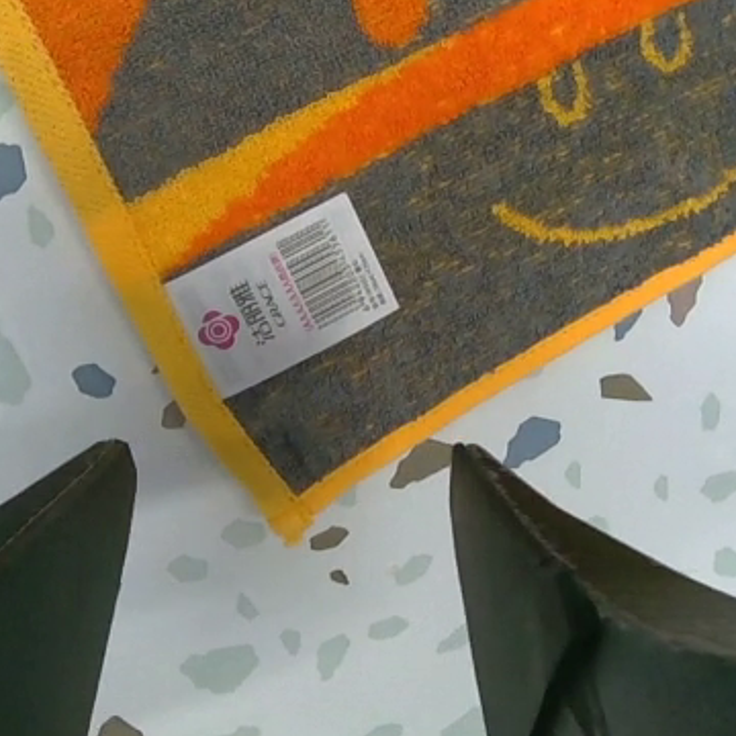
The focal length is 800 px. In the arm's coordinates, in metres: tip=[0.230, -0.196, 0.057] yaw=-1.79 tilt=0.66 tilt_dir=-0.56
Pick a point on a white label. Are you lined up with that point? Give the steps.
White label: pixel (299, 289)
Spot straight below the gripper: (251, 391)
Offset right in the picture ≈ 0.011 m
Offset up in the picture ≈ 0.024 m
Picture right, in the arm's axes = (cos(yaw), sin(yaw)) = (cos(-1.79), sin(-1.79)) = (-0.217, -0.976)
Picture up, in the arm's axes = (-sin(yaw), cos(yaw)) = (0.976, -0.217)
Move = offset right · picture right + offset up · picture up = 0.011 · (-0.217, -0.976) + 0.024 · (0.976, -0.217) = (0.021, -0.016) m
New position = tip + move = (0.230, -0.196) + (0.021, -0.016) = (0.251, -0.212) m
Distance to move = √(0.021² + (-0.016)²) = 0.026 m
Lined up (within 0.02 m)? 0.026 ≥ 0.02, so no
